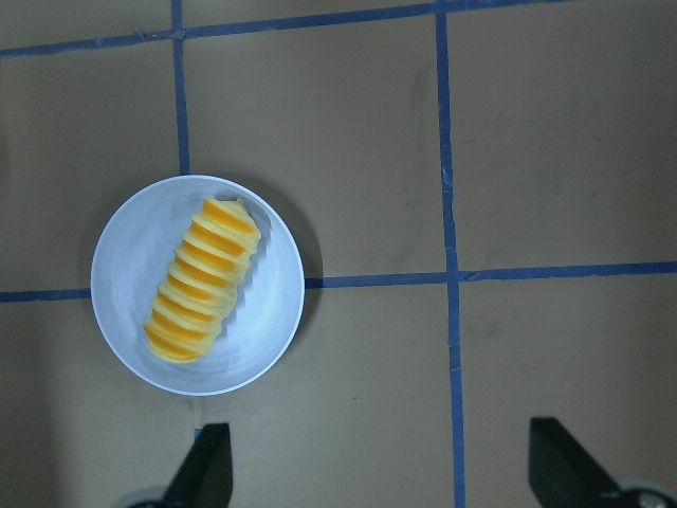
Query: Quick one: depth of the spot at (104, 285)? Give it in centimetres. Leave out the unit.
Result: 46.2
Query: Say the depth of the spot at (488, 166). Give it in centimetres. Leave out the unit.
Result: 43.9
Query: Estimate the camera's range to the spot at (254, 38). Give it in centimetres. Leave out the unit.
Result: 45.4
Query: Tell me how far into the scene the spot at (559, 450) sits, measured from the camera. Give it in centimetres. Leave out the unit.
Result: 12.5
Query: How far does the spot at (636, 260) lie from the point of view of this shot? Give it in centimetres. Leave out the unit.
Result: 43.1
